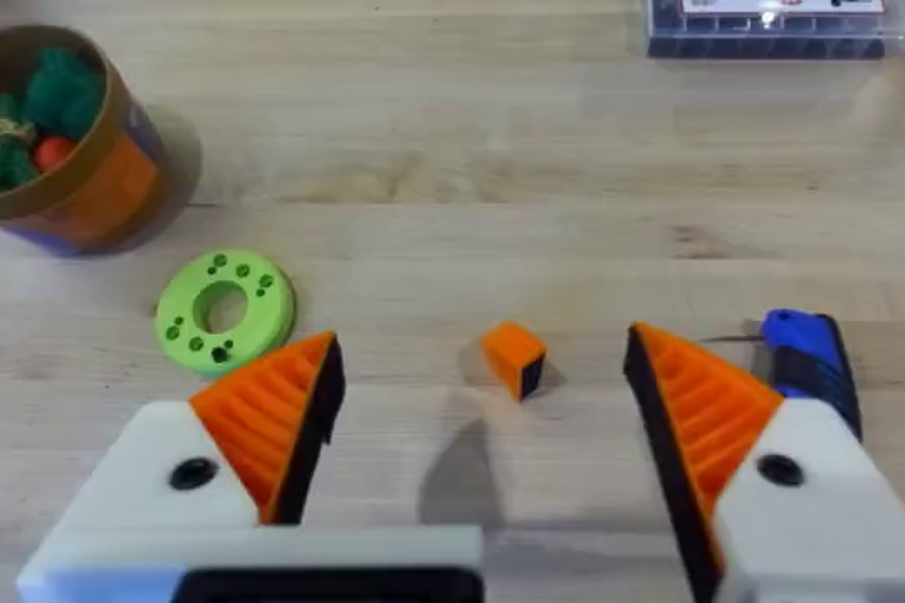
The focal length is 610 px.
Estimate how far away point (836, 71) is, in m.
0.49
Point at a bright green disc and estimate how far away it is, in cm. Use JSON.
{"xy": [220, 309], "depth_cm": 43.1}
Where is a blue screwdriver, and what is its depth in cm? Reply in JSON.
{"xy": [805, 350], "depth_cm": 37.7}
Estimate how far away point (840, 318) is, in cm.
41.8
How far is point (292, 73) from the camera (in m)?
0.51
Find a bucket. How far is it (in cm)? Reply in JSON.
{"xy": [99, 183], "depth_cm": 40.7}
